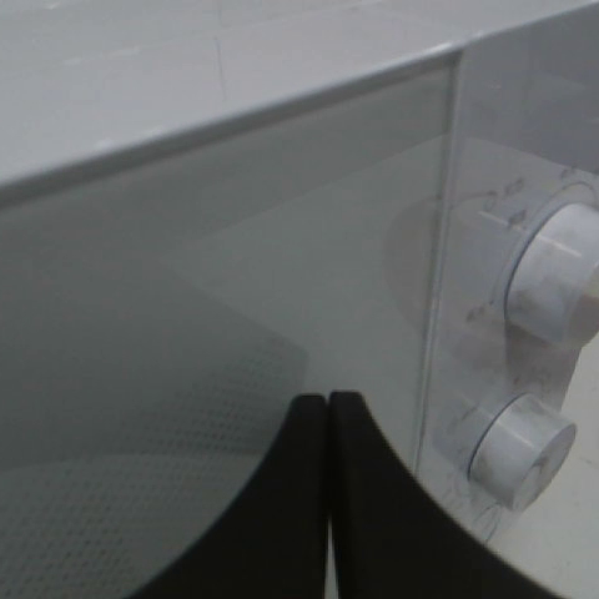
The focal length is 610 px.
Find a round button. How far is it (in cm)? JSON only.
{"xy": [519, 454], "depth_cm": 19.7}
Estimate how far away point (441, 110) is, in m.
0.112
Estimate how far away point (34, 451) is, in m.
0.085
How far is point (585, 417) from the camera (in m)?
0.368
